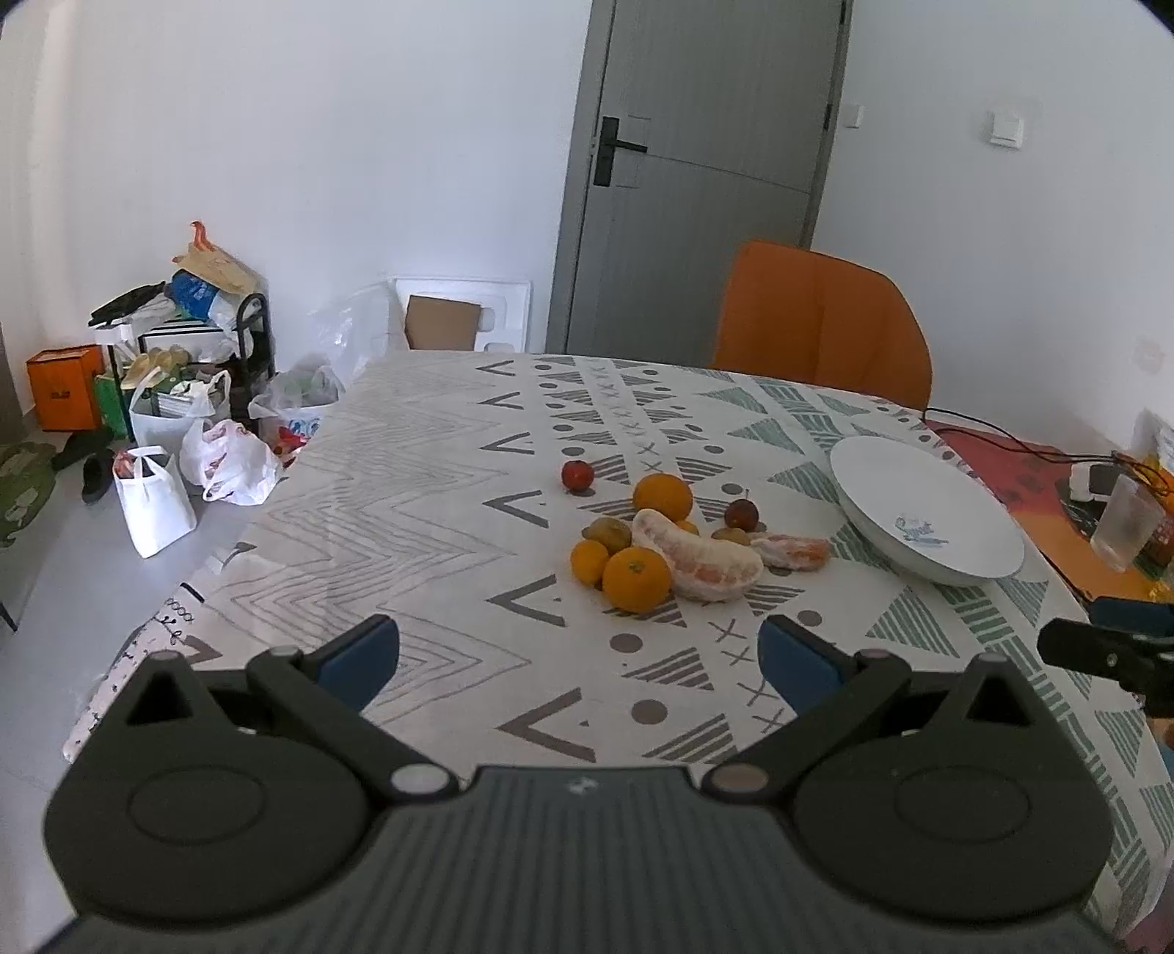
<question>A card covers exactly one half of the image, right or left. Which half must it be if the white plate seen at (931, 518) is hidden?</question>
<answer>Right.</answer>
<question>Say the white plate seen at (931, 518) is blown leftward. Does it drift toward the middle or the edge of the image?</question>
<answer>The middle.</answer>
